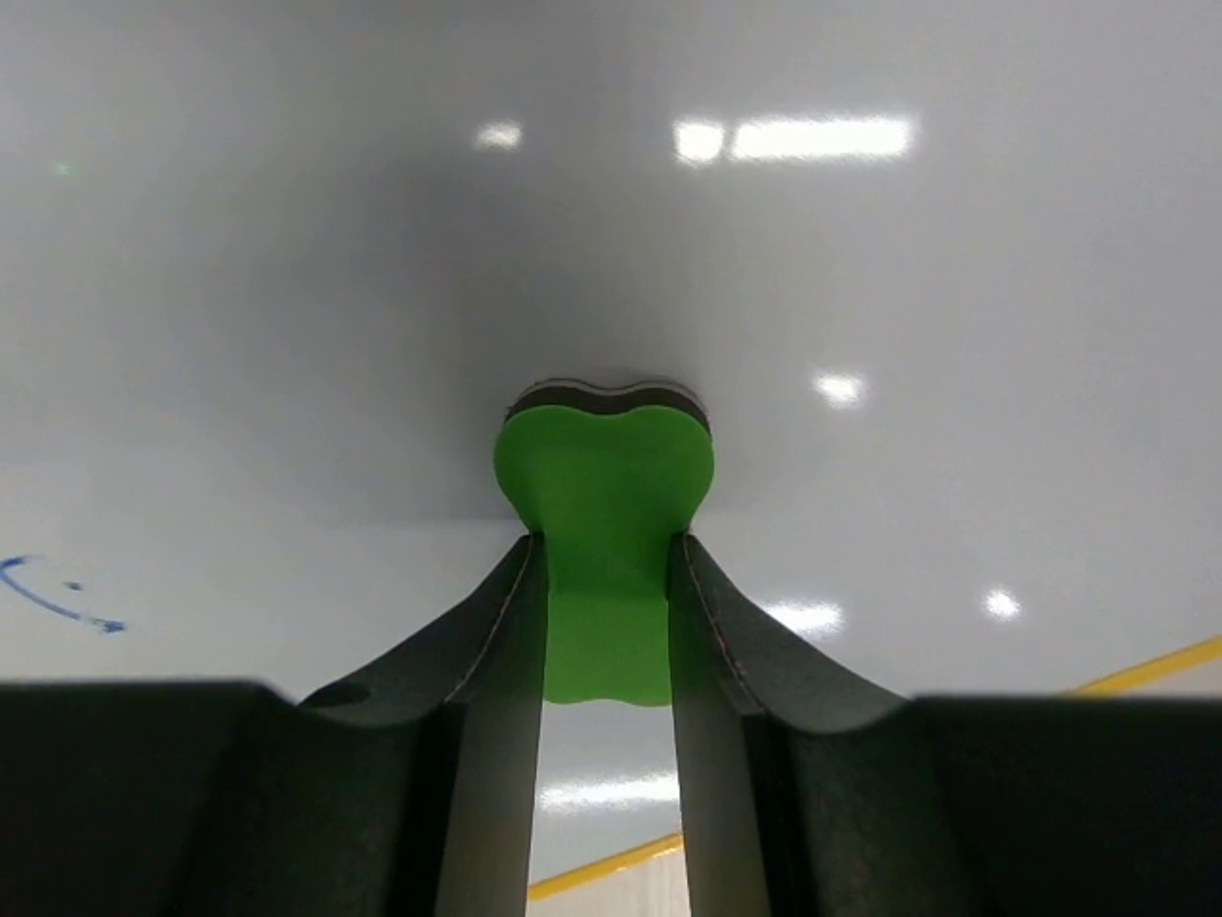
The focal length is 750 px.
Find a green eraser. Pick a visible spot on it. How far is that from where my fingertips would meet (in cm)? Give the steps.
Where the fingertips would meet: at (606, 556), depth ≈ 14.9 cm
Green eraser: at (608, 478), depth ≈ 14.2 cm
Ahead = object depth − fingertip depth = 14.2 − 14.9 = -0.7 cm
Right of the fingertips ≈ 0.0 cm
Down from the fingertips ≈ -1.6 cm
Distance = √(ahead² + right² + down²) = √((-0.7)² + 0.0² + (-1.6)²) = 1.7 cm
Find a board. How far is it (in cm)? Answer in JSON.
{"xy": [287, 287], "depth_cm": 14.2}
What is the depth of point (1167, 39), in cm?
13.1
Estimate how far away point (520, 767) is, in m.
0.10
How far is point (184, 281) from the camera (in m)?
0.14
